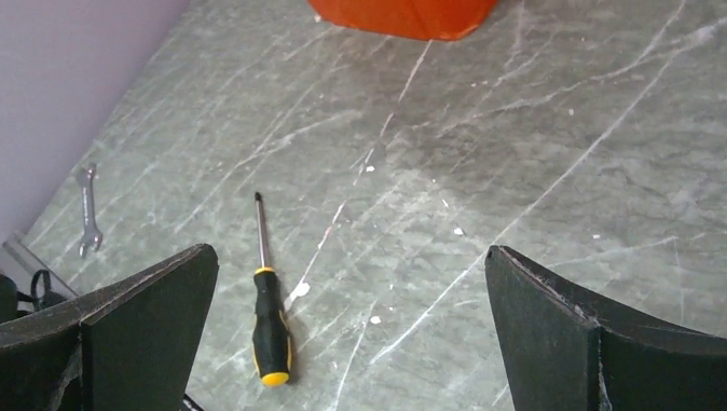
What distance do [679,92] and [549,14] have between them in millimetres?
140

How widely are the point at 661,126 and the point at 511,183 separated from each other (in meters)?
0.11

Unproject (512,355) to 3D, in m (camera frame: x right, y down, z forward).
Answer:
(0.039, 0.039, 0.122)

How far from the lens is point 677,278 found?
285 millimetres

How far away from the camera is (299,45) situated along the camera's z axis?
579 mm

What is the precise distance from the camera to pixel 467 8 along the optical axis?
0.44 meters

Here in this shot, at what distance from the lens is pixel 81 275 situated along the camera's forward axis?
578mm

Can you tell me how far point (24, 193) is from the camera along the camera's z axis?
2.256 ft

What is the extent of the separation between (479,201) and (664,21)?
20.7 centimetres

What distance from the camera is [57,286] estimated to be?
59.1cm

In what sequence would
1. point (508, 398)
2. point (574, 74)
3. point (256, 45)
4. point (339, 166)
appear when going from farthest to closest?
point (256, 45)
point (339, 166)
point (574, 74)
point (508, 398)

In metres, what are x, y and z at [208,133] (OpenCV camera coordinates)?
(-0.194, -0.091, 0.585)

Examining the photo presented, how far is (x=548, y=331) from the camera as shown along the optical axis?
0.10m

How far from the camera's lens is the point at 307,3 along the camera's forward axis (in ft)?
2.02

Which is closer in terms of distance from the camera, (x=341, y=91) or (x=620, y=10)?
(x=620, y=10)

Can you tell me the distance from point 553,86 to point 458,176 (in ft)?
0.36

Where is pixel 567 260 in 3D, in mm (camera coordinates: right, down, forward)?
(141, 38, 320)

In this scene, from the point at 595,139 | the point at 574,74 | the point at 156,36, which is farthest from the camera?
the point at 156,36

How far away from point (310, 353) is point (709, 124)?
338mm

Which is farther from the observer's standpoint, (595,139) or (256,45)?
(256,45)

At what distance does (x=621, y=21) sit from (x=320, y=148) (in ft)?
0.96

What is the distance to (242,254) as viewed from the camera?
466 millimetres
